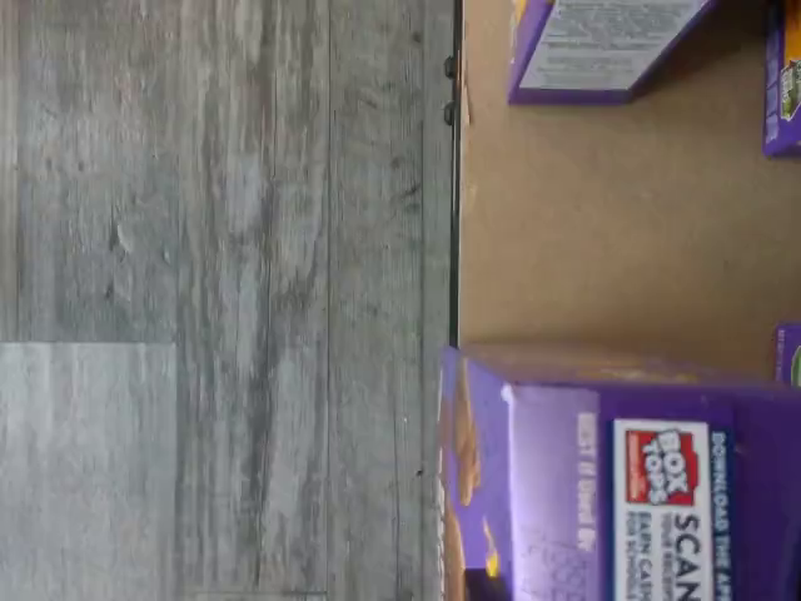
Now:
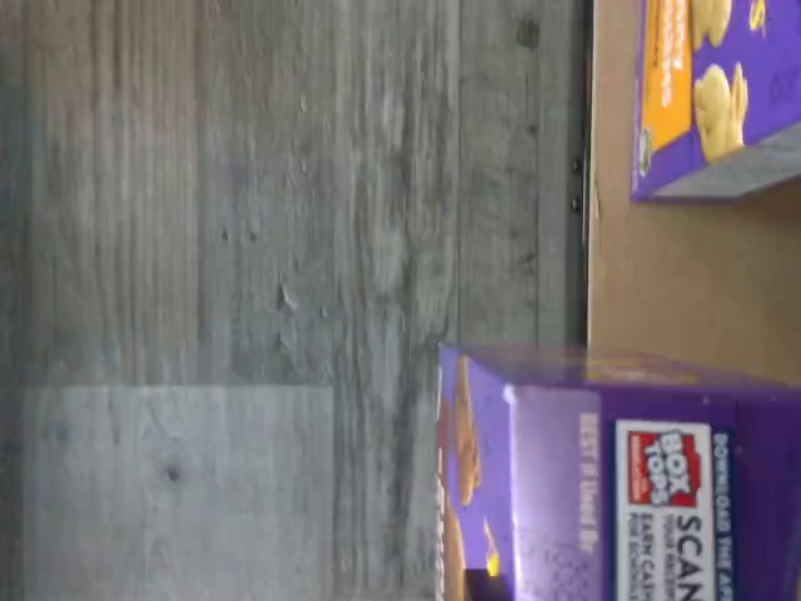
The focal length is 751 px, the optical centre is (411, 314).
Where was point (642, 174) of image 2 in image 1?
[512, 63]
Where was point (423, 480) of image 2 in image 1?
[286, 454]
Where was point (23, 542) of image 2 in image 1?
out of view
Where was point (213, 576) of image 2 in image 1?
[34, 568]
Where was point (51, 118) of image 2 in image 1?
out of view
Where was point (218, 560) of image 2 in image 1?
[39, 549]
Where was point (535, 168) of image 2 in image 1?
[418, 84]
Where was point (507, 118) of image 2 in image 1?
[385, 25]
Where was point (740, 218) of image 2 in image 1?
[641, 124]
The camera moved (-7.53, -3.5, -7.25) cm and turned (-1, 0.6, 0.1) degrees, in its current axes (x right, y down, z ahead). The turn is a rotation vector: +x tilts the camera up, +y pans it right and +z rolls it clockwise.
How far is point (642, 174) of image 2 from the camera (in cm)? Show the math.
Same point in image 1: (512, 63)
Lens distortion: small
Corrected for the turn = (512, 63) rotated by (1, -0.6, -0.1) degrees = (504, 49)
Disparity in x = 504 - 642 = -138 px
Pixels from centre = 504 - 411 = 93 px
Depth = (focal length × move right - pixels from centre × move ahead) / disparity = (751 × (-7.53) - 93 × (-7.25)) / (-138) = (-5655.03 - (-674.25)) / (-138) = -4980.78 / (-138) = 36.1 cm
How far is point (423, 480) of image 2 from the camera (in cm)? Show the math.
Same point in image 1: (286, 454)
Lens distortion: small
Corrected for the turn = (286, 454) rotated by (1, -0.6, -0.1) degrees = (279, 441)
Disparity in x = 279 - 423 = -144 px
Pixels from centre = 279 - 411 = -132 px
Depth = (focal length × move right - pixels from centre × move ahead) / disparity = (751 × (-7.53) - (-132) × (-7.25)) / (-144) = (-5655.03 - 957) / (-144) = -6612.03 / (-144) = 45.9 cm
